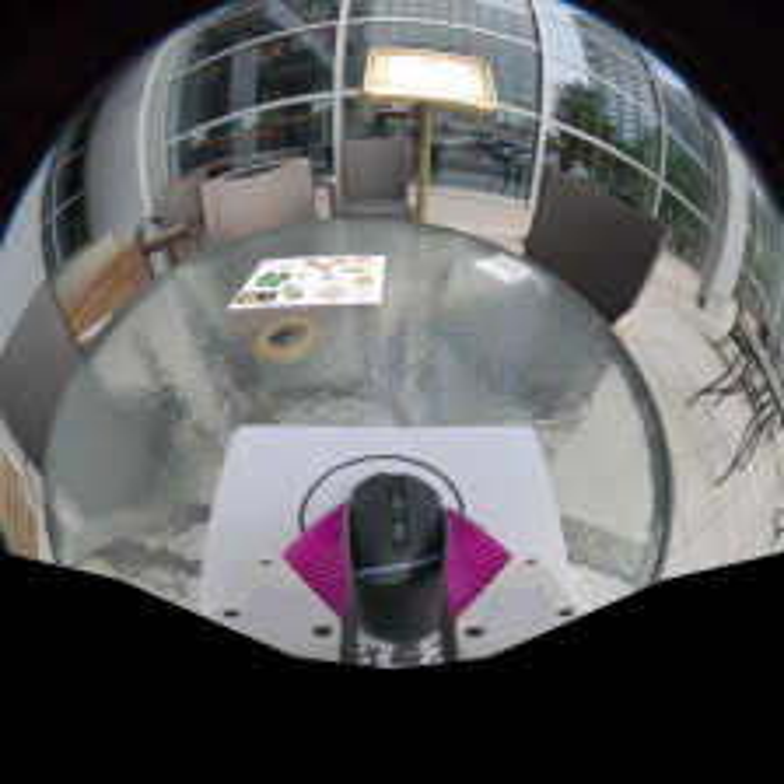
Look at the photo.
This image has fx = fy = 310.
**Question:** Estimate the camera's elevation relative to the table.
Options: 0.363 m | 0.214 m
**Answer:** 0.214 m

